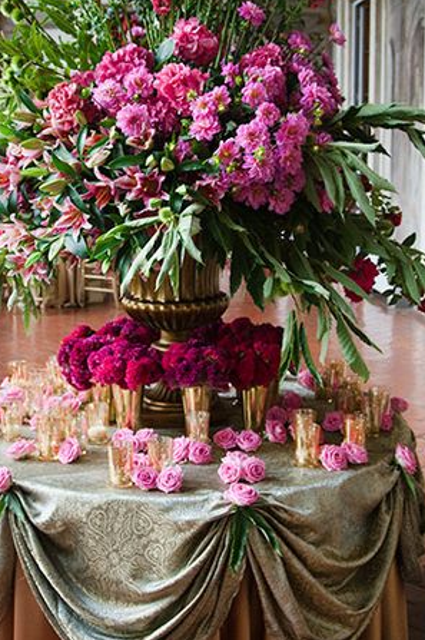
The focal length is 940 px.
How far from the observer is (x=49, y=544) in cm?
243

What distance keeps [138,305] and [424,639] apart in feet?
5.19

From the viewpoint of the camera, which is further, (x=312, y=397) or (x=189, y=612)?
(x=312, y=397)

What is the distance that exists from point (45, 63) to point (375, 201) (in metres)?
1.03

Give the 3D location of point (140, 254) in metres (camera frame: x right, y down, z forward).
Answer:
(-0.17, -0.16, 2.23)

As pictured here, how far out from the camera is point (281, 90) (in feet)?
7.84

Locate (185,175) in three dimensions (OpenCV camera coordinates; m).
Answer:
(-0.07, -0.37, 2.36)

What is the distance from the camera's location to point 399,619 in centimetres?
287

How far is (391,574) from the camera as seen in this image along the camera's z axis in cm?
274

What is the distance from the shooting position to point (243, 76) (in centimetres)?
238

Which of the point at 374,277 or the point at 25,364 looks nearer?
the point at 374,277

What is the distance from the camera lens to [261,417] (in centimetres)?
279

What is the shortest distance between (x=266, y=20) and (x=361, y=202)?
26.6 inches

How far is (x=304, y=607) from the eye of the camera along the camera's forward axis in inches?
96.6

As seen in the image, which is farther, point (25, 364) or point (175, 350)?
point (25, 364)

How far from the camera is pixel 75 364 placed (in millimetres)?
2771

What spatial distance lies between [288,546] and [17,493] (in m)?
0.71

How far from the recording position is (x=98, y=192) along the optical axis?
2366mm

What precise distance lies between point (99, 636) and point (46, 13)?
1.63 metres

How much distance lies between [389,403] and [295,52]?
1.14 meters

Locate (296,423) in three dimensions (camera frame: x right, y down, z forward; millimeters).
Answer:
(232, 283, 2604)
